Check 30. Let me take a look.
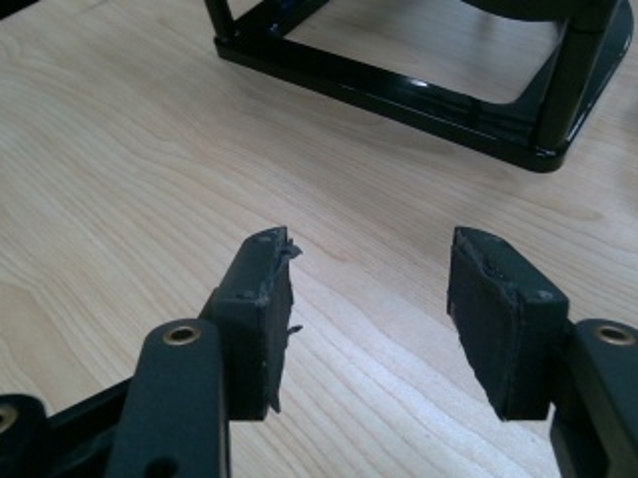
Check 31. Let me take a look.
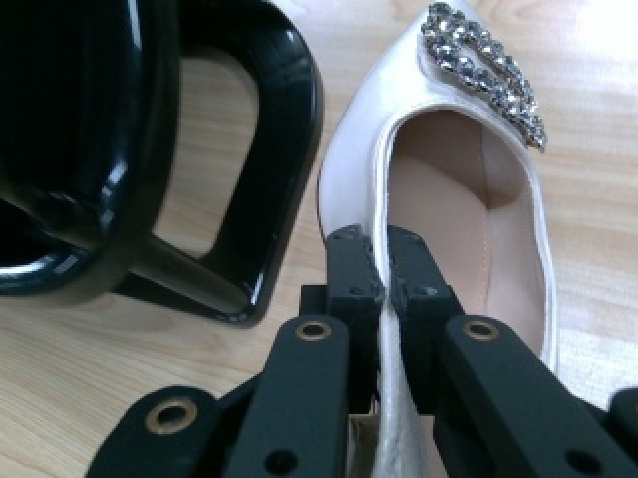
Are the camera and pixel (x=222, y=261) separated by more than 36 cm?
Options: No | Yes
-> No
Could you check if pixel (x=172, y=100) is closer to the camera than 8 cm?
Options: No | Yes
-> No
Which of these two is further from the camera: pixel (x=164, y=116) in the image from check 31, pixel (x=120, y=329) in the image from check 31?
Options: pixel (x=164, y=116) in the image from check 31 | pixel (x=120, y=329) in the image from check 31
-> pixel (x=120, y=329) in the image from check 31
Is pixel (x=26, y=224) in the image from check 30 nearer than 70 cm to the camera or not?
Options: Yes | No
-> Yes
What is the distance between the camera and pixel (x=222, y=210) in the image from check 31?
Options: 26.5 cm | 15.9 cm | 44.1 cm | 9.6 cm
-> 26.5 cm
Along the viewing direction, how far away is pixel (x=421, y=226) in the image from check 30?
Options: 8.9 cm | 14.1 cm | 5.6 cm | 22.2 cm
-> 22.2 cm
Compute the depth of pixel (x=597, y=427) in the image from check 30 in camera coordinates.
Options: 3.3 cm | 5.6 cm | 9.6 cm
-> 5.6 cm
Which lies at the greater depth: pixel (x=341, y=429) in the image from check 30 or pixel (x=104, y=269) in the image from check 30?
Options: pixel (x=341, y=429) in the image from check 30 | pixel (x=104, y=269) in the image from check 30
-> pixel (x=104, y=269) in the image from check 30
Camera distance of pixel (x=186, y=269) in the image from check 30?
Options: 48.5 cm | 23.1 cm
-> 23.1 cm
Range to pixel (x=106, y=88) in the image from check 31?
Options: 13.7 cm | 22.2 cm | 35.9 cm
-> 13.7 cm
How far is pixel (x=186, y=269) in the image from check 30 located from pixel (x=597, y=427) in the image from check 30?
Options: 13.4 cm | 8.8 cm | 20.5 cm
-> 20.5 cm
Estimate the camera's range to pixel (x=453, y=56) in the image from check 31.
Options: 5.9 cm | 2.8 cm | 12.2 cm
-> 12.2 cm
